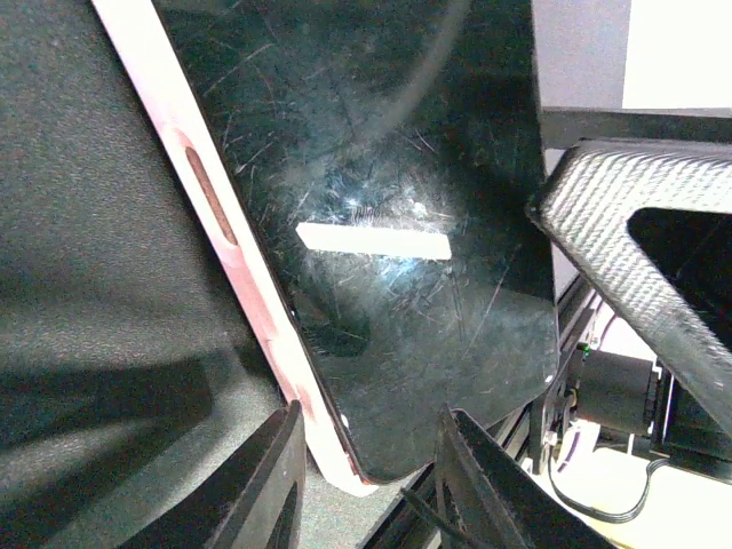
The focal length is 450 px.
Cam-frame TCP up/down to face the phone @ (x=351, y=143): up
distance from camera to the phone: 8.5 centimeters
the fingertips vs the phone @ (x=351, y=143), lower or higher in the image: lower
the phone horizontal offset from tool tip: left: 0.4 centimeters
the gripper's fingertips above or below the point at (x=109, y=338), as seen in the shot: below
